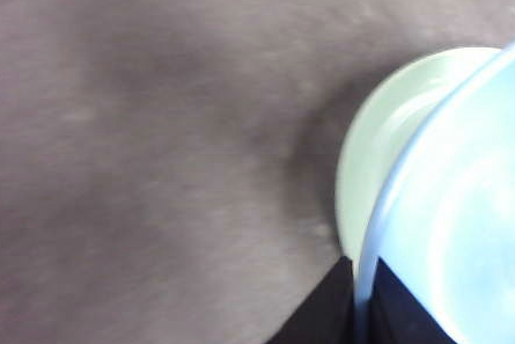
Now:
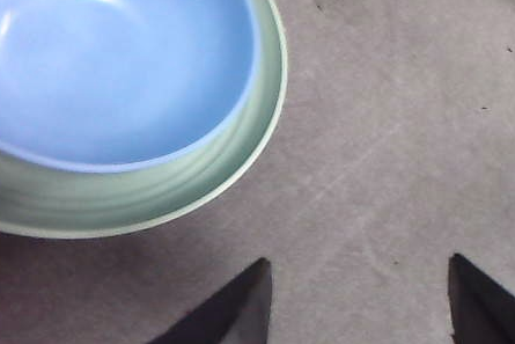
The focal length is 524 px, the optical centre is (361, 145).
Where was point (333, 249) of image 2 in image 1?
out of view
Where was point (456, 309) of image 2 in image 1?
on the gripper
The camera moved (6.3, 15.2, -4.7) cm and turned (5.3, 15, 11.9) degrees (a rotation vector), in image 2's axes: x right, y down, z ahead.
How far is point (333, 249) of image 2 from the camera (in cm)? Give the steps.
Same point in image 1: out of view, so can't triangulate
Depth ≈ 32.0 cm
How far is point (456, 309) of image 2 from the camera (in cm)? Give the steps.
Same point in image 1: it moves with the camera, so can't triangulate
Depth ≈ 11.0 cm
